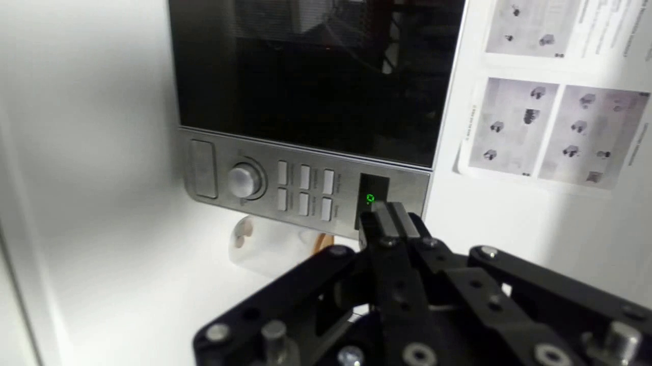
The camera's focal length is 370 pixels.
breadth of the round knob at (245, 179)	0.03 m.
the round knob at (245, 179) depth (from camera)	0.33 m.
